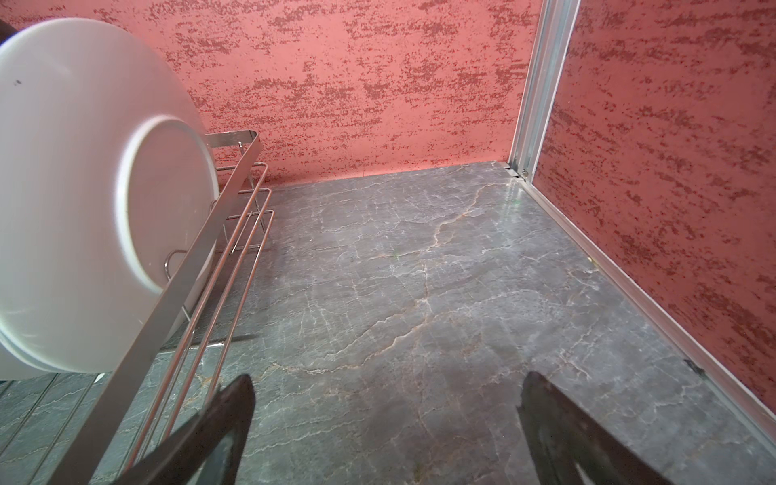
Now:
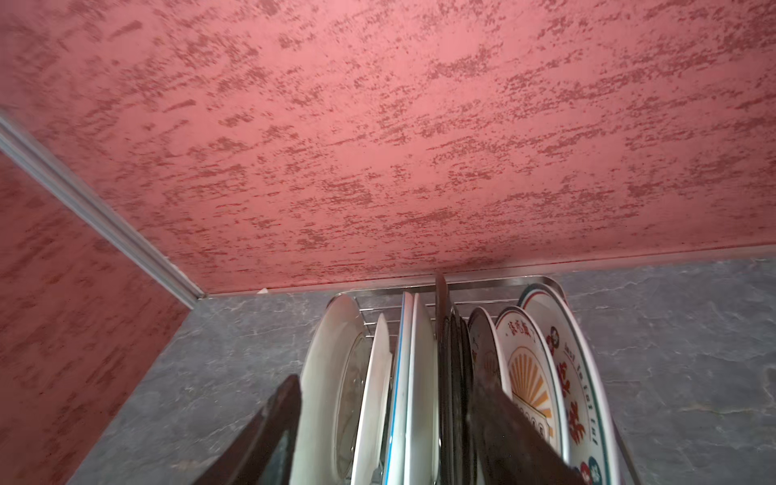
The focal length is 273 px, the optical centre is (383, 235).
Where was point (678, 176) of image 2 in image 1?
[399, 78]
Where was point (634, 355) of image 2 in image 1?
[353, 228]
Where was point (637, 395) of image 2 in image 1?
[339, 255]
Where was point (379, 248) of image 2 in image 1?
hidden
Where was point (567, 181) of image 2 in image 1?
[309, 70]
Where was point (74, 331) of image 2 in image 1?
out of view
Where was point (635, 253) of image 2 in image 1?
[392, 169]
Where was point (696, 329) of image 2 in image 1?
[407, 207]
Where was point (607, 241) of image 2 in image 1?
[366, 153]
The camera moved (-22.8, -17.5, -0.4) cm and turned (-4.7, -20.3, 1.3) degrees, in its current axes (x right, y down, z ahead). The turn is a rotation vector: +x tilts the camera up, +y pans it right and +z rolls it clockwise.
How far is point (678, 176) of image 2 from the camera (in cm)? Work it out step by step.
Same point in image 1: (399, 78)
Lens distortion: small, but non-square pixels can throw off triangulation
Depth ≈ 34.9 cm
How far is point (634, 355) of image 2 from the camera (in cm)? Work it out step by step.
Same point in image 1: (353, 228)
Lens distortion: small
Corrected for the turn = (353, 228) rotated by (4.7, 20.3, -1.3) degrees = (451, 204)
Disparity in x = 451 − 634 = -183 px
Pixels from centre = 451 − 383 = 68 px
Depth = (focal length × move right − pixels from centre × move ahead) ÷ disparity = (273 × (-22.8) − 68 × (-0.4)) ÷ (-183) = (-6224.4 − (-27.2)) ÷ (-183) = -6197.2 ÷ (-183) = 33.9 cm
